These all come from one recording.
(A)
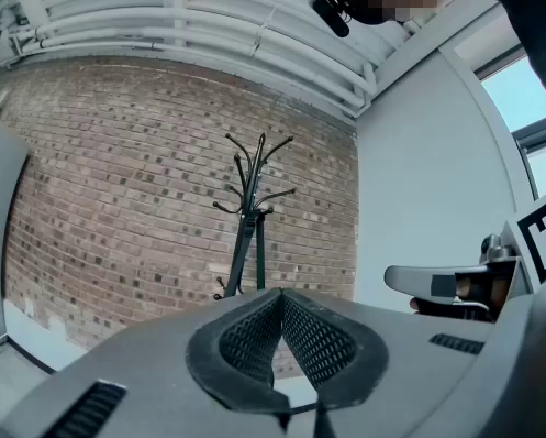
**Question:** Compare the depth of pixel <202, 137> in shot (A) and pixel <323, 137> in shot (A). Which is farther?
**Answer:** Pixel <323, 137> in shot (A).

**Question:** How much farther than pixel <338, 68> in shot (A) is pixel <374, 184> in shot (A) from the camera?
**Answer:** 32.6cm.

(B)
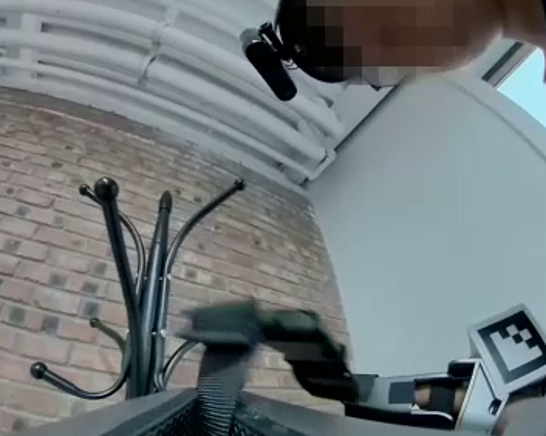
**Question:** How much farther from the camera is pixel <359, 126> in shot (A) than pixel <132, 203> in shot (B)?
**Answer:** 73.8cm.

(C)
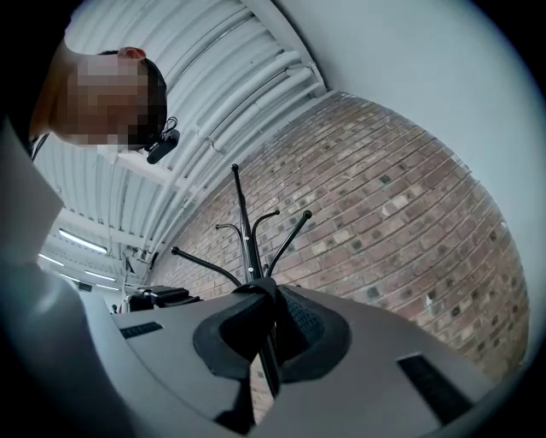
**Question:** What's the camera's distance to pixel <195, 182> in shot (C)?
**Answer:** 118.2cm.

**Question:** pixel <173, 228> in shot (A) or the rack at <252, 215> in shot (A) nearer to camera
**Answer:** The rack at <252, 215> in shot (A).

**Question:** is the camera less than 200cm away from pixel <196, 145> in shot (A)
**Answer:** Yes.

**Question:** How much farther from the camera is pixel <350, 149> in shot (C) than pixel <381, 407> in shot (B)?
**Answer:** 40.9cm.

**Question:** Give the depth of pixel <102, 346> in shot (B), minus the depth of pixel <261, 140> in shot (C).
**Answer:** -71.3cm.

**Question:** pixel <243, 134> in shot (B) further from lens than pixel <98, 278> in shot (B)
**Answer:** Yes.

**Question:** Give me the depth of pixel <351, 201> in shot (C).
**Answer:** 49.3cm.

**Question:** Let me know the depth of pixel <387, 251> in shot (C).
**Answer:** 36.2cm.

